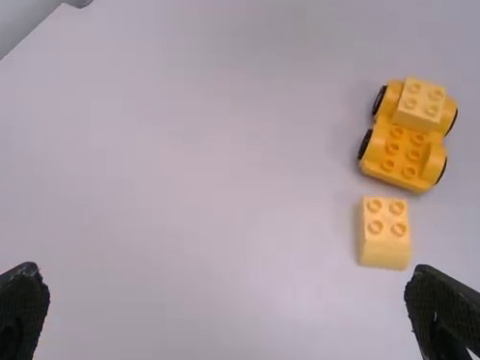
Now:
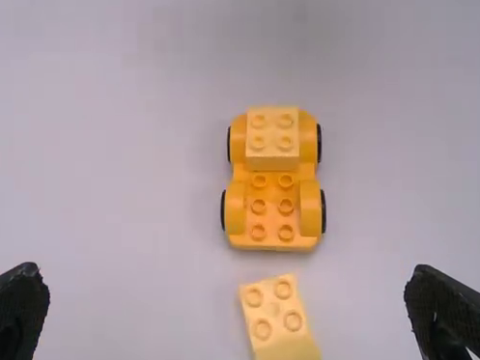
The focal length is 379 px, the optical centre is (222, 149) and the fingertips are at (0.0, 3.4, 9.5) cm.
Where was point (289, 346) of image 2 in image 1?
[391, 243]
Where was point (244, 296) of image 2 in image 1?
[367, 203]
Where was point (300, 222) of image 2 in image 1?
[423, 170]
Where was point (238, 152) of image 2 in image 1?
[386, 106]
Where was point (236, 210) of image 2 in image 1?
[376, 145]
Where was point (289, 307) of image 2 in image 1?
[398, 220]
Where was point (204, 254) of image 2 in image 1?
[335, 170]
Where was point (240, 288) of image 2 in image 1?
[365, 197]
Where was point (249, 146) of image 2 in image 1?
[402, 103]
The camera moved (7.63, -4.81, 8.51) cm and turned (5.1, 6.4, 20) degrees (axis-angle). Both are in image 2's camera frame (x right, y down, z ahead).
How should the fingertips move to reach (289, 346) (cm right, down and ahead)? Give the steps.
Match in image 1: (391, 243)
Lens distortion: small
Corrected for the turn = (391, 243) rotated by (-5.1, -6.4, -20) degrees = (372, 218)
Parallax in y = 218 − 346 = -128 px
Pixels from centre = 218 − 149 = 69 px
Depth = (focal length × move down − pixels from centre × move ahead) / parallax = (379 × (-4.81) − 69 × 8.51) / (-128) = (-1822.99 − 587.19) / (-128) = -2410.18 / (-128) = 18.8 cm
Right of the camera = (x − centre x) × depth / focal length = (289 − 222) × 18.8 / 379 = 3.3 cm
Down from the camera = (y − centre y) × depth / focal length = (346 − 149) × 18.8 / 379 = 9.8 cm
Offset = (right, down, depth) − fingertips = (3.3, 9.8, 18.8) − (0.0, 3.4, 9.5) = (3.3, 6.4, 9.3) cm
If I closed now, would that point be between the fingertips? no
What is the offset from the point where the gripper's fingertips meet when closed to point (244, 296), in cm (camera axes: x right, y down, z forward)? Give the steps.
Match in image 1: (367, 203)
Lens distortion: small
Corrected for the turn = (367, 203) rotated by (-5.1, -6.4, -20) degrees = (337, 190)
Parallax in y = 190 − 296 = -106 px
Pixels from centre = 190 − 149 = 41 px
Depth = (focal length × move down − pixels from centre × move ahead) / parallax = (379 × (-4.81) − 41 × 8.51) / (-106) = (-1822.99 − 348.91) / (-106) = -2171.9 / (-106) = 20.5 cm
Right of the camera = (x − centre x) × depth / focal length = (244 − 222) × 20.5 / 379 = 1.2 cm
Down from the camera = (y − centre y) × depth / focal length = (296 − 149) × 20.5 / 379 = 8.0 cm
Offset = (right, down, depth) − fingertips = (1.2, 8.0, 20.5) − (0.0, 3.4, 9.5) = (1.2, 4.6, 11.0) cm
If I closed now, would that point be between the fingertips? no
